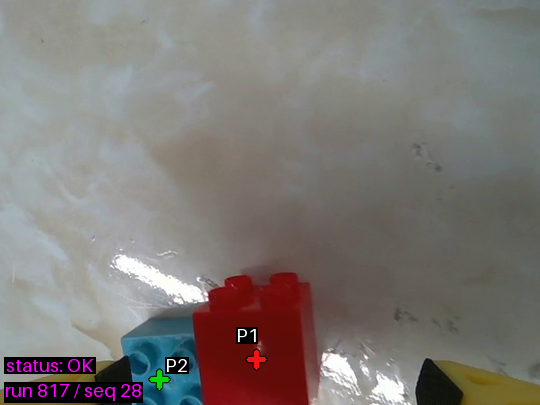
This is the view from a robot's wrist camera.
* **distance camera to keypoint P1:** 108 mm
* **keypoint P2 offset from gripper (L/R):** Left by 38 mm
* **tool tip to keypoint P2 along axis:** 26 mm
